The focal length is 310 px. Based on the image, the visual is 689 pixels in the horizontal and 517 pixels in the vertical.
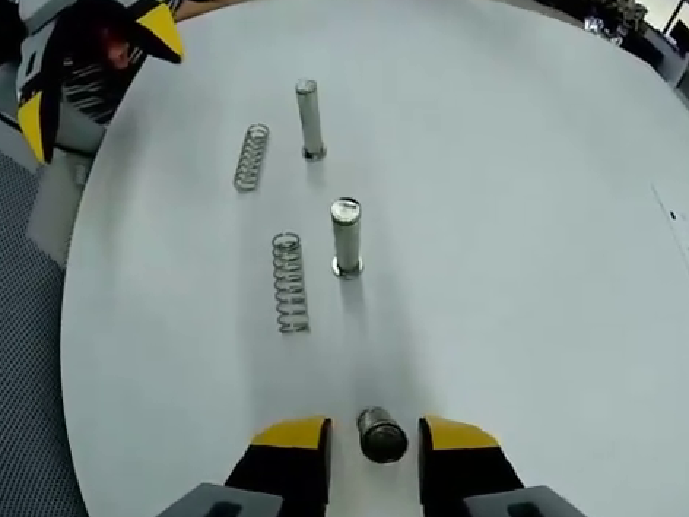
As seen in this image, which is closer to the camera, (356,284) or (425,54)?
(356,284)

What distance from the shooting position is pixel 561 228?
181 mm

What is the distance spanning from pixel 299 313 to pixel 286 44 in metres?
0.299

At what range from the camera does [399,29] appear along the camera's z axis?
0.974 feet

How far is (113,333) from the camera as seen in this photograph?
15.7 cm

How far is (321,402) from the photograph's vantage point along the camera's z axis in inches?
5.56

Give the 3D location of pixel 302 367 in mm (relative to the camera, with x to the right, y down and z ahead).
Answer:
(-22, 55, 149)

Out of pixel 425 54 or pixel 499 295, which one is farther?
pixel 425 54

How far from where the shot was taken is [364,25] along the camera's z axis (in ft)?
0.988

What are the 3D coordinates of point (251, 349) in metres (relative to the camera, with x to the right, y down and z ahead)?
(-0.049, 0.047, 0.153)

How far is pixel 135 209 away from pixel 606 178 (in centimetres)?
40.4

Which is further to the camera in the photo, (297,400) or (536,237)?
(536,237)

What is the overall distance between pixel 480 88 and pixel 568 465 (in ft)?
1.039

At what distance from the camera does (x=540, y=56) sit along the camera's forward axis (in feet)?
0.974

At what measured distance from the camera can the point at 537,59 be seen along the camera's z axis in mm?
291

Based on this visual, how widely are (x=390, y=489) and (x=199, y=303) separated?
0.146 metres

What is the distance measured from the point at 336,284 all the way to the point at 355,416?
0.071 m

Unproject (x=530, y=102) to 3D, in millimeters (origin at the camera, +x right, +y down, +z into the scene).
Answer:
(183, -163, 243)

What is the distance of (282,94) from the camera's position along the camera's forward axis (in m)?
0.239

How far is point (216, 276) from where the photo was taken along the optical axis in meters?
0.171

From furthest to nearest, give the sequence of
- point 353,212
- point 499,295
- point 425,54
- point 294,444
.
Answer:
point 425,54
point 499,295
point 353,212
point 294,444

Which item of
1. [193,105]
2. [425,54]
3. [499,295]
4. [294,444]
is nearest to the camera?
[294,444]

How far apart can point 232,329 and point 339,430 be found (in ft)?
0.254
